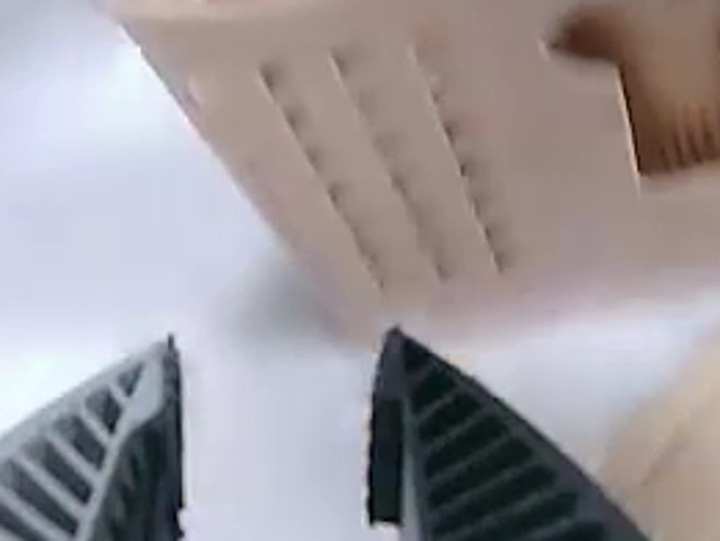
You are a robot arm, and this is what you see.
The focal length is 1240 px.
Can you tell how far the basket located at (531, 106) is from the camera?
0.266m
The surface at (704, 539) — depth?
0.309m
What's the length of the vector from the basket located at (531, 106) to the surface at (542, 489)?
0.167m
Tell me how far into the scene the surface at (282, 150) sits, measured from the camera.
0.274m
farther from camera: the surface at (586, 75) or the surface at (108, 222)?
The surface at (108, 222)
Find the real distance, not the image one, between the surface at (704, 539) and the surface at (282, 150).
0.136m
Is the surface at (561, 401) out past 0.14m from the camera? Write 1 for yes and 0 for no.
1
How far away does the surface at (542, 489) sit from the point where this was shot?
0.109m
